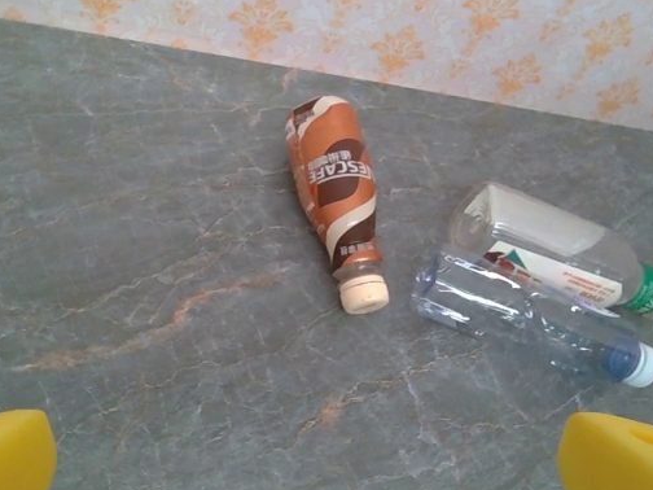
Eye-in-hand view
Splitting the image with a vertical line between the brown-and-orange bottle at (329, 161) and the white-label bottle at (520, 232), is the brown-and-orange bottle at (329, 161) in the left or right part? left
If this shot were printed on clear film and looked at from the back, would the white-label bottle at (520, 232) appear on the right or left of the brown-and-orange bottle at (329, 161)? left
